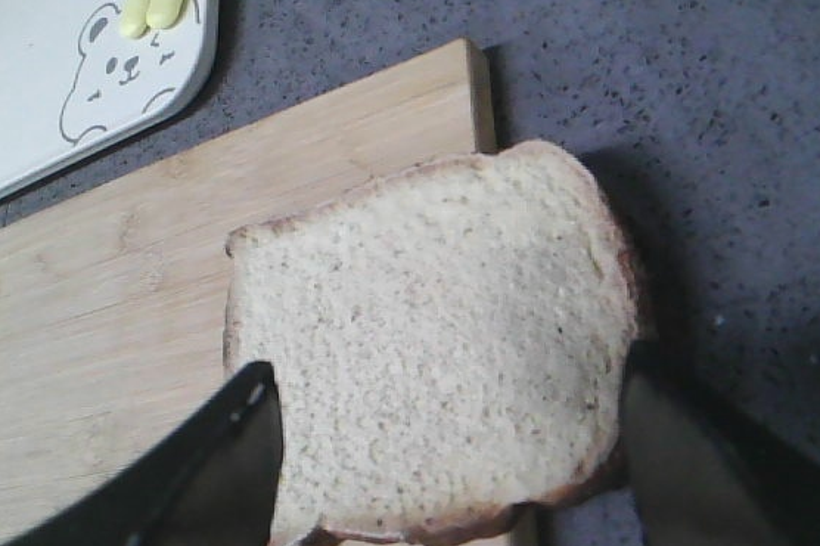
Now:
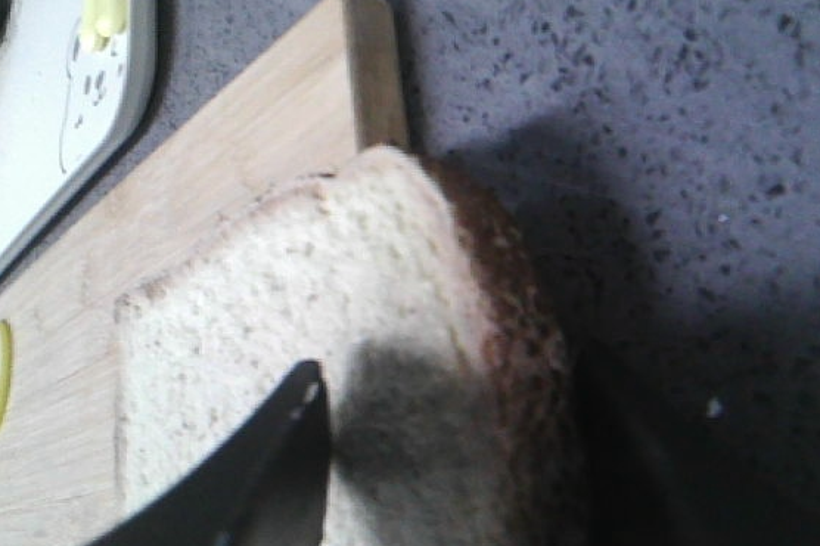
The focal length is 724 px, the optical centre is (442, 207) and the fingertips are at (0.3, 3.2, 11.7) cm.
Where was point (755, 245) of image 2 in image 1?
[750, 231]
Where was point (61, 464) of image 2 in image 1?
[75, 388]
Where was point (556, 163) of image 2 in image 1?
[618, 176]
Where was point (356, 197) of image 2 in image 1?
[513, 168]
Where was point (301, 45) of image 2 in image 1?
[420, 71]
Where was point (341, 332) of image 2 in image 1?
[496, 251]
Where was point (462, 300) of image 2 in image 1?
[603, 230]
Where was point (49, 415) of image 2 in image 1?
[56, 347]
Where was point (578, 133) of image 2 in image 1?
[636, 160]
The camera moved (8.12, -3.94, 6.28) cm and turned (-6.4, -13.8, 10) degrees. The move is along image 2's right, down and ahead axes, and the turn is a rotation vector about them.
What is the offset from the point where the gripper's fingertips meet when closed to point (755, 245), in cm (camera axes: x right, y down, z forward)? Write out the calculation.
In image 1: (750, 231)
Lens distortion: small
With the camera's turn undone = (750, 231) rotated by (6.4, 13.8, -10) degrees = (979, 68)
Disparity in x = 979 - 755 = 224 px
Pixels from centre = 979 - 442 = 537 px
Depth = (focal length * move right - pixels from centre * move ahead) / disparity = (724 * 8.12 - 537 * 6.28) / 224 = (5878.88 - 3372.36) / 224 = 2506.52 / 224 = 11.2 cm
Right of the camera = (x - centre x) * depth / focal length = (755 - 442) * 11.2 / 724 = 4.8 cm
Down from the camera = (y - centre y) * depth / focal length = (245 - 207) * 11.2 / 724 = 0.6 cm
Offset = (right, down, depth) - fingertips = (4.8, 0.6, 11.2) - (0.3, 3.2, 11.7) = (4.5, -2.6, -0.5) cm
Between the fingers? no
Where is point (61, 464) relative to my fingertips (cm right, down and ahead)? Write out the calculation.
In image 1: (75, 388)
Lens distortion: small
With the camera's turn undone = (75, 388) rotated by (6.4, 13.8, -10) degrees = (304, 333)
Disparity in x = 304 - 61 = 243 px
Pixels from centre = 304 - 442 = -138 px
Depth = (focal length * move right - pixels from centre * move ahead) / disparity = (724 * 8.12 - (-138) * 6.28) / 243 = (5878.88 - (-866.64)) / 243 = 6745.52 / 243 = 27.8 cm
Right of the camera ≈ -14.5 cm
Down from the camera ≈ 9.7 cm
Offset = (right, down, depth) - fingertips = (-14.5, 9.7, 27.8) - (0.3, 3.2, 11.7) = (-14.8, 6.5, 16.1) cm
Between the fingers? no
